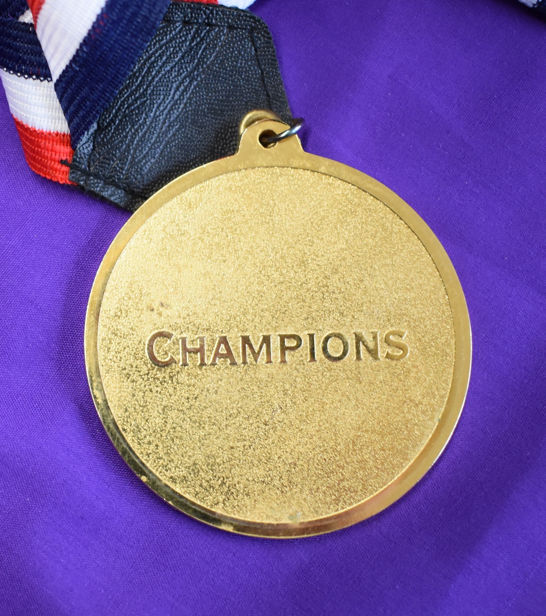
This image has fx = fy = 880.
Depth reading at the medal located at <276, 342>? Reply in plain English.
It's about 14.3 centimetres away.
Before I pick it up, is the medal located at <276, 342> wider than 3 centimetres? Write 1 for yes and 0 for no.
1
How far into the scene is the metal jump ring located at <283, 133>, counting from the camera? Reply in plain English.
Around 14.4 centimetres.
